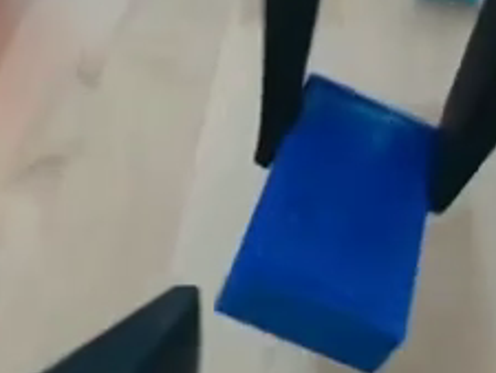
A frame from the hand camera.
Q: Check whether the width of the blue block located at (320, 279) is under 20 mm. True or false?
A: false
Q: depth from camera for the blue block located at (320, 279)
Report lengths in millimeters. Just the number.
A: 132
